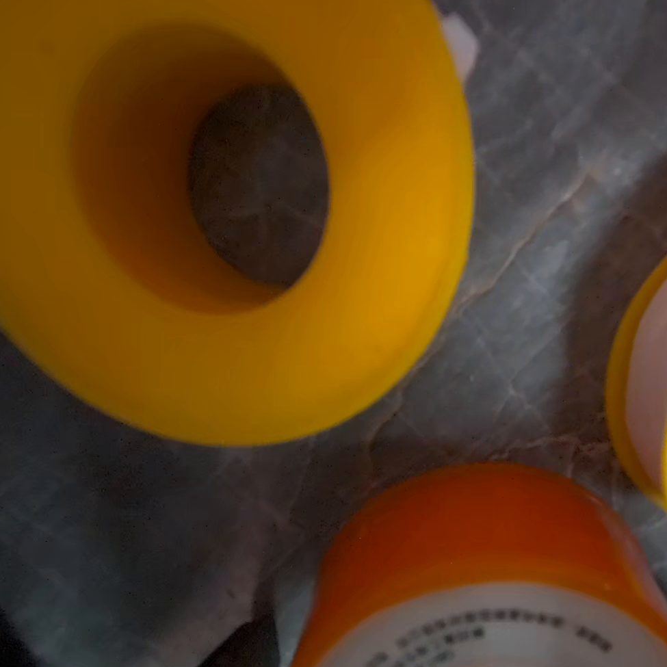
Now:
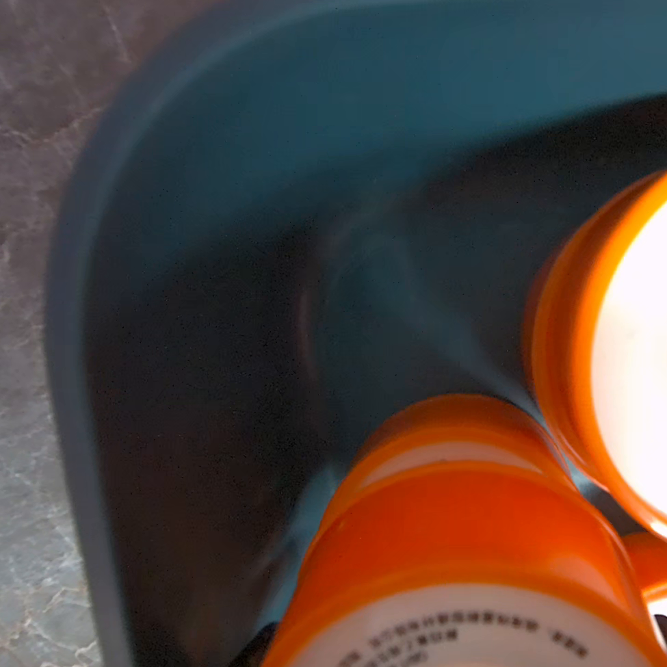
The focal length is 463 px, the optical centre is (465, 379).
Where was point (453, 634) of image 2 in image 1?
moved
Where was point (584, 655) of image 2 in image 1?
moved
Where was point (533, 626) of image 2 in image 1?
moved
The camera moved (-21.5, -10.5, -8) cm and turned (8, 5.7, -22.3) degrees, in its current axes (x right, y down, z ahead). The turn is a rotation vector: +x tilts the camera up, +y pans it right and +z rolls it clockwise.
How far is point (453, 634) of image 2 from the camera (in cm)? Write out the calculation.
Same point in image 1: it moved, so can't triangulate
Depth by eye: about 5.8 cm
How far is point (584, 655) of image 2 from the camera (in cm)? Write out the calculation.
Same point in image 1: it moved, so can't triangulate
Depth by eye: about 5.8 cm
